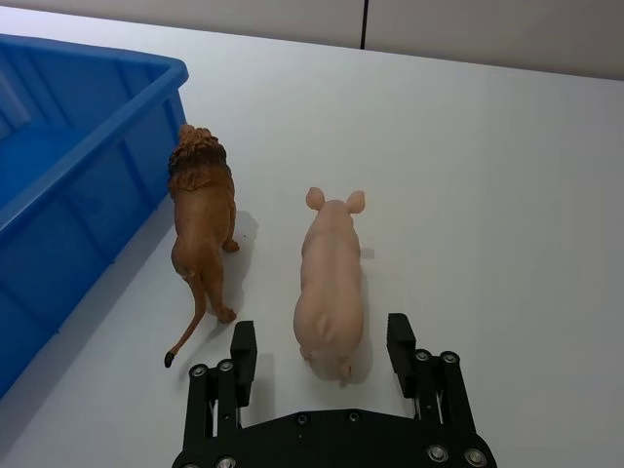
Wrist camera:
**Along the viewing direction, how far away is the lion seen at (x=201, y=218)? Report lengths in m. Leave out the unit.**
0.189

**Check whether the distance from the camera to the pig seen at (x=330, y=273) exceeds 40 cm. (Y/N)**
N

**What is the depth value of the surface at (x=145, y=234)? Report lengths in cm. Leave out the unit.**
24.8

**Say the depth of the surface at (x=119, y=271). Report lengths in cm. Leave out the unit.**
22.8

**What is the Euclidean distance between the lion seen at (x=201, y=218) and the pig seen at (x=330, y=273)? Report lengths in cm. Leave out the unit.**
7.0

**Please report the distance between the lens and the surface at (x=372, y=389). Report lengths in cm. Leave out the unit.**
18.4

